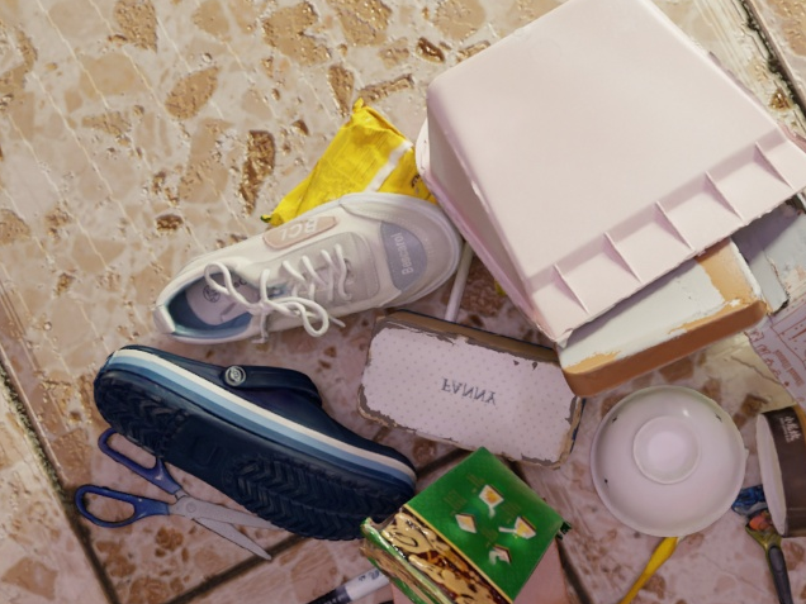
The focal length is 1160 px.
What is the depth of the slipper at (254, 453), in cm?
88.8
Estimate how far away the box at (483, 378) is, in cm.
88.6
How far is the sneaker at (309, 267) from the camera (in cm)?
85.8
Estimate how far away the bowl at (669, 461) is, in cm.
86.7
